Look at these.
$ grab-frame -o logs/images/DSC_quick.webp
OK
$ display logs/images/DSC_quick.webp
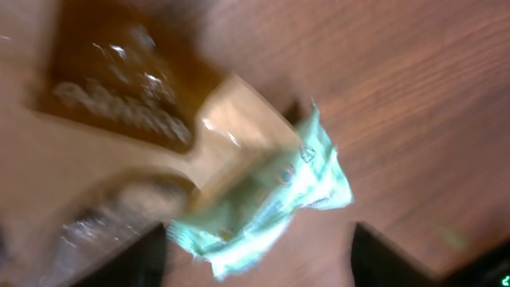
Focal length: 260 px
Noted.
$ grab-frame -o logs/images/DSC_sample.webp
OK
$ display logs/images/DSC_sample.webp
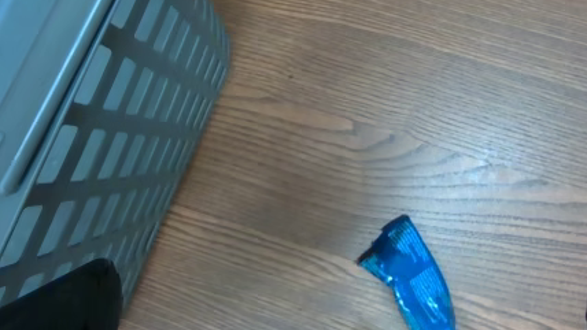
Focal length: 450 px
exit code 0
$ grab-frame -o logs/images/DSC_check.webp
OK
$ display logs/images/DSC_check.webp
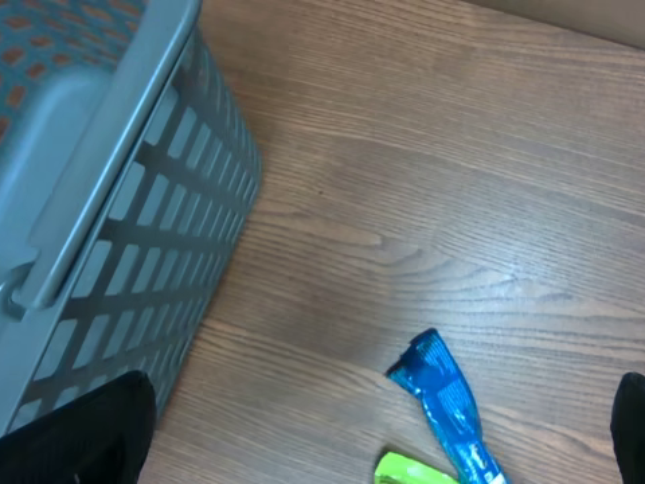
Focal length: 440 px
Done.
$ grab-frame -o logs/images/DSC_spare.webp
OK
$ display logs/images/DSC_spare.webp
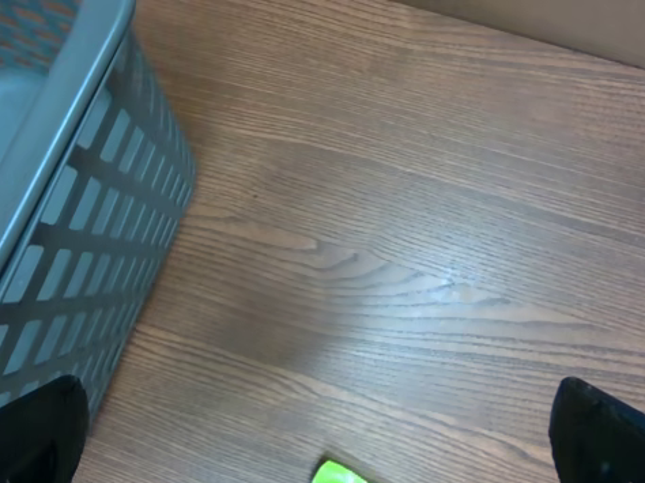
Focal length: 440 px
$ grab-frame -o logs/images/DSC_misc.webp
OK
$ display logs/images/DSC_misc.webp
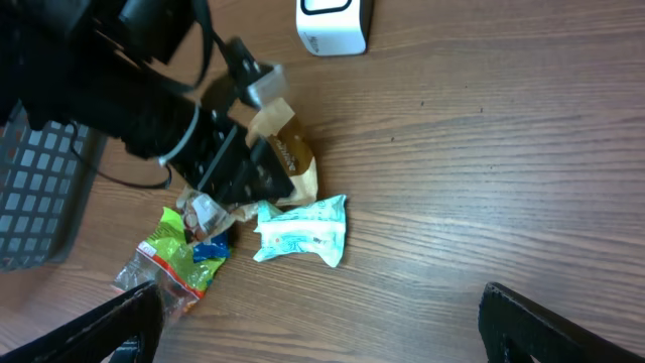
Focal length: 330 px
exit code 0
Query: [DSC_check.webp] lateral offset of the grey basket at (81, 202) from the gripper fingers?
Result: left by 4.0 inches
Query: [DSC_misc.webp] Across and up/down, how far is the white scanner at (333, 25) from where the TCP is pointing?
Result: right by 0.6 inches and up by 3.1 inches
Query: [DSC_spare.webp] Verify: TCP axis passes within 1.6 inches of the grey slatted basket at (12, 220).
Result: no
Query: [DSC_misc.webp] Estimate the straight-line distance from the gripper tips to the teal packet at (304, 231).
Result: approx. 12.3 inches
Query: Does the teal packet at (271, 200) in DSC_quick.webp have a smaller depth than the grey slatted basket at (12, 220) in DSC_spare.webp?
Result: yes
